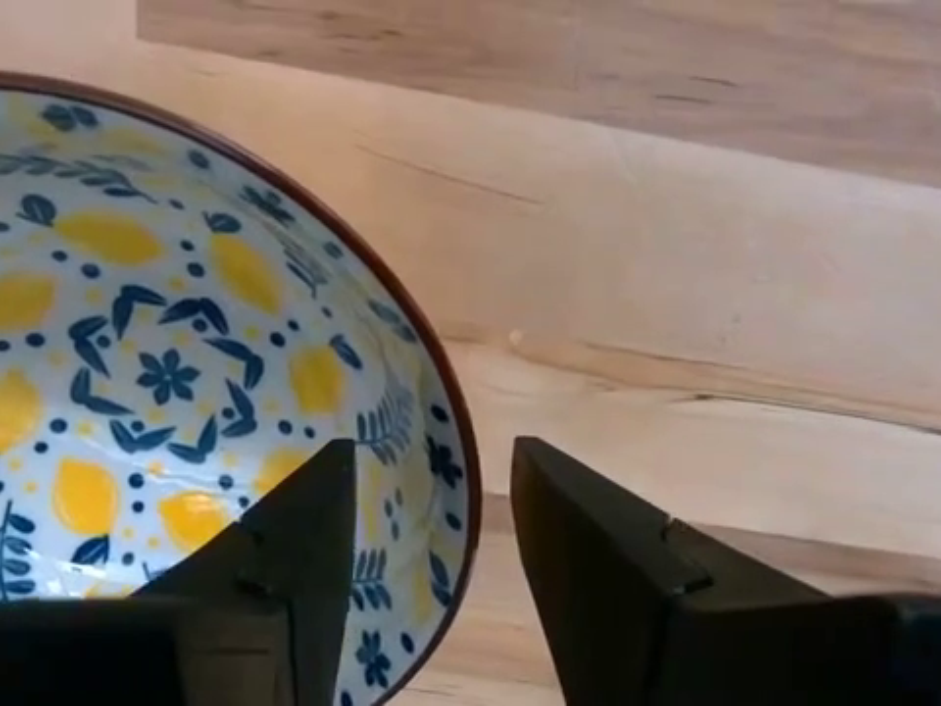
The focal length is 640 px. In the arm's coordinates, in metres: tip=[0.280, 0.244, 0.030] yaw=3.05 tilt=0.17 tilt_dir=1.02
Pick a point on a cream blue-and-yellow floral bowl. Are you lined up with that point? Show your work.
Cream blue-and-yellow floral bowl: at (75, 324)
Spot straight below the gripper: (444, 356)
Error right in the image ≈ -0.074 m
Error up in the image ≈ 0.013 m
Image right, in the arm's axes = (cos(yaw), sin(yaw)) = (cos(3.05), sin(3.05)) = (-0.996, 0.091)
Image up, in the arm's axes = (-sin(yaw), cos(yaw)) = (-0.091, -0.996)
Move = error right × image right + error up × image up = -0.074 × (-0.996, 0.091) + 0.013 × (-0.091, -0.996) = (0.073, -0.020) m
Target = tip + move = (0.280, 0.244) + (0.073, -0.020) = (0.353, 0.224) m
Distance to move = √(0.073² + (-0.020)²) = 0.076 m
Lined up (within 0.02 m)? 0.076 ≥ 0.02, so no
